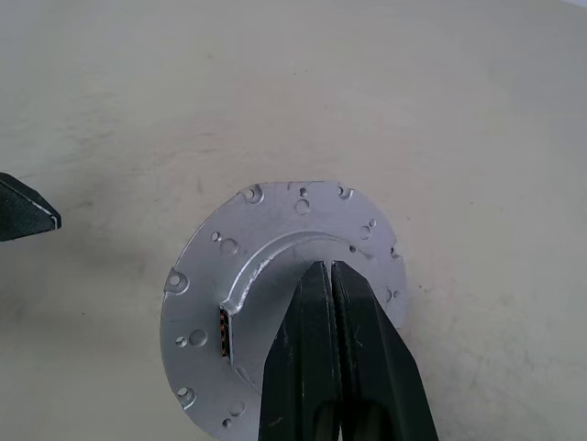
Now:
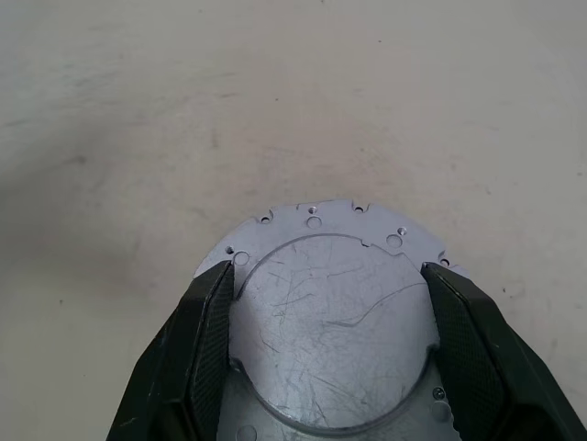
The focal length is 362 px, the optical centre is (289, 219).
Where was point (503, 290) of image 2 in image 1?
[420, 287]
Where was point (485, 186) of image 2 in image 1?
[407, 215]
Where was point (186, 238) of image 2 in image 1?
hidden
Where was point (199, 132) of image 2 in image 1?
[186, 180]
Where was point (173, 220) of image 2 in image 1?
[170, 249]
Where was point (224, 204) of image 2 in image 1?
hidden
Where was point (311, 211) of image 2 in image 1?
moved
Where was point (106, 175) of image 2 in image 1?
[111, 215]
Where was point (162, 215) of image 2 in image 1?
[161, 246]
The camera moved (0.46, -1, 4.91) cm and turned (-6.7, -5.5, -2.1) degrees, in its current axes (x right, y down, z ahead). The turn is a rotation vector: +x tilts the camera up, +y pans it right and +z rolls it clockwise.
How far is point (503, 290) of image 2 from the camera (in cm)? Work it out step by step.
In image 1: (420, 287)
Lens distortion: small
Corrected for the turn = (420, 287) rotated by (6.7, 5.5, 2.1) degrees = (456, 251)
Shift in x = 456 - 503 = -47 px
Pixels from centre = 456 - 289 = 167 px
Depth = (focal length * move right - pixels from centre * move ahead) / shift = (362 * 0.46 - 167 * 4.91) / (-47) = (166.52 - 819.97) / (-47) = -653.45 / (-47) = 13.9 cm
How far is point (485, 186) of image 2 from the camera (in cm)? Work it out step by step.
In image 1: (407, 215)
Lens distortion: small
Corrected for the turn = (407, 215) rotated by (6.7, 5.5, 2.1) degrees = (449, 177)
Shift in x = 449 - 485 = -36 px
Pixels from centre = 449 - 289 = 160 px
Depth = (focal length * move right - pixels from centre * move ahead) / shift = (362 * 0.46 - 160 * 4.91) / (-36) = (166.52 - 785.6) / (-36) = -619.08 / (-36) = 17.2 cm
